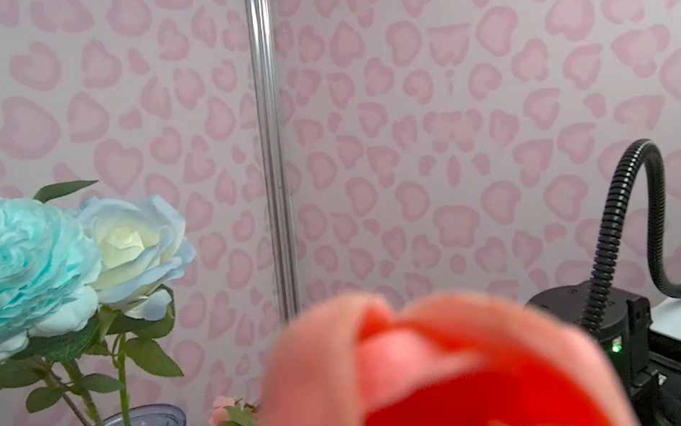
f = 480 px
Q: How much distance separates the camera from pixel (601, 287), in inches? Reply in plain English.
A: Looking through the camera, pixel (601, 287) is about 8.8 in away.
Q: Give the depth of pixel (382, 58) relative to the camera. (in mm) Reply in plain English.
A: Pixel (382, 58) has a depth from the camera of 860 mm.
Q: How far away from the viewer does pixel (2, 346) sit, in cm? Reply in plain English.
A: Measured from the camera, pixel (2, 346) is 26.9 cm away.
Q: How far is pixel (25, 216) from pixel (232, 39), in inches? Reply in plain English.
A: Pixel (25, 216) and pixel (232, 39) sit about 28.7 in from each other.
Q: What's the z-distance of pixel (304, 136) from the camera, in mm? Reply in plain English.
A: The distance between the lens and pixel (304, 136) is 981 mm.
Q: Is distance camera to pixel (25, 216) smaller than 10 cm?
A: no
